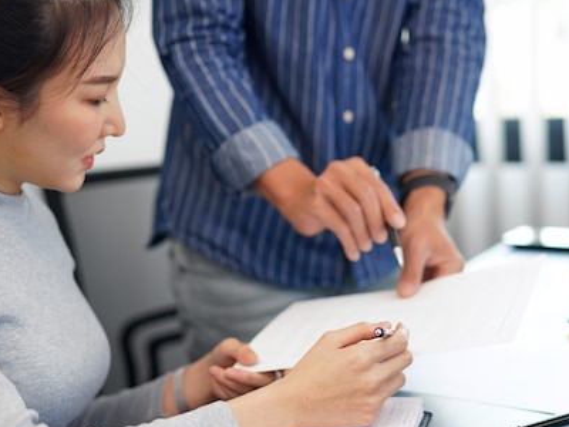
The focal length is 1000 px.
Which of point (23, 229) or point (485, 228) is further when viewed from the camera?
point (485, 228)

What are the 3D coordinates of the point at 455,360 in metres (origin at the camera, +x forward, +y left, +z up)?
(1.23, -0.21, -0.18)

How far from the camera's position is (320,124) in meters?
1.55

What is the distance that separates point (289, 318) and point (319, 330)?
0.32ft

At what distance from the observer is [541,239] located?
73.1 inches

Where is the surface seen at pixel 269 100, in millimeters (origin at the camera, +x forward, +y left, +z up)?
(1599, 24, 180)

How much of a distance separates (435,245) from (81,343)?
0.49 m

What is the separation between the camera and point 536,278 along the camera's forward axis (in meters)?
1.16

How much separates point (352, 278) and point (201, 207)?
26 centimetres

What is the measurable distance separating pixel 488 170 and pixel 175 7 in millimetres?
1335

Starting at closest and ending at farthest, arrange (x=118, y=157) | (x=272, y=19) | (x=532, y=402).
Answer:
(x=532, y=402)
(x=272, y=19)
(x=118, y=157)

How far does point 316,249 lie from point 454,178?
242 mm

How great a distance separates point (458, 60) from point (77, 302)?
728mm

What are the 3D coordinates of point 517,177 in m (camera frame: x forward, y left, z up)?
(2.57, -0.60, 0.09)

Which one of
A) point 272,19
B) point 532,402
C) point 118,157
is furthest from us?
point 118,157

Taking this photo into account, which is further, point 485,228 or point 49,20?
point 485,228

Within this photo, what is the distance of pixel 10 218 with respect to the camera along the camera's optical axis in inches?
46.0

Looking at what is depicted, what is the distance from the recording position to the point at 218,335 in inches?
61.5

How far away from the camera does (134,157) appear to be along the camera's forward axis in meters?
2.48

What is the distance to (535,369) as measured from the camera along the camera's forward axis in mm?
1162

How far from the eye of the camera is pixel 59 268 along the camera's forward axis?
1.26 m

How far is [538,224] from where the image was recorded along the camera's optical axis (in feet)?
8.38

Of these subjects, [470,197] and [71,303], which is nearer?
[71,303]
